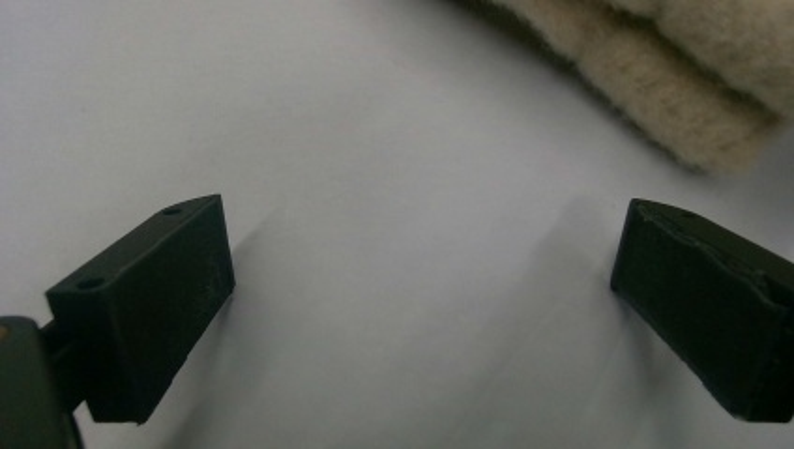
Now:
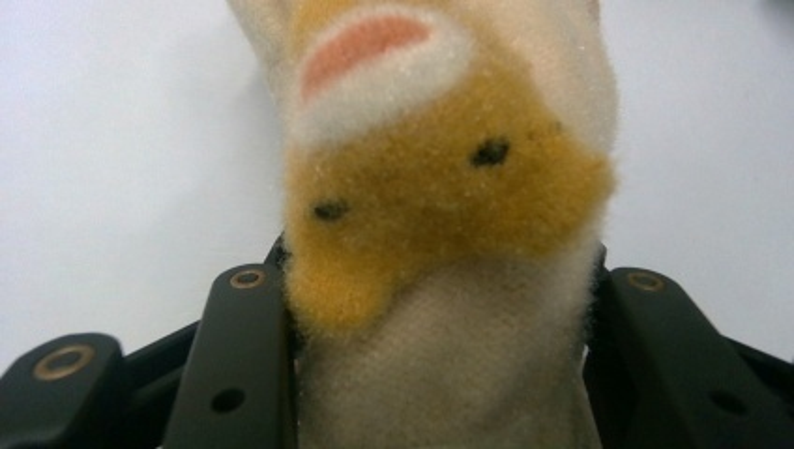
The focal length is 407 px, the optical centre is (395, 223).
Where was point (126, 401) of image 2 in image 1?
on the gripper
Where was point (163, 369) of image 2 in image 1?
on the gripper
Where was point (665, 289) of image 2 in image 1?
on the gripper
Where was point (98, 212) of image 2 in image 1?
out of view
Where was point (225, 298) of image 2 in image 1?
on the gripper
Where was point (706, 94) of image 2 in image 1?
out of view
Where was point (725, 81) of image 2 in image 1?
out of view
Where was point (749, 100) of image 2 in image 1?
out of view
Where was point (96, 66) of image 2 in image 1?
out of view
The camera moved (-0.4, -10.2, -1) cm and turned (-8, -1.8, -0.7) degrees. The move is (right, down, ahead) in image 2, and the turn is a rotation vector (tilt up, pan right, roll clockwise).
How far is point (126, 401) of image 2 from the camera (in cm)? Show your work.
Same point in image 1: it moves with the camera, so can't triangulate
Estimated depth ≈ 6.2 cm
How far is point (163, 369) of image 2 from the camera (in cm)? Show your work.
Same point in image 1: it moves with the camera, so can't triangulate
Estimated depth ≈ 6.9 cm
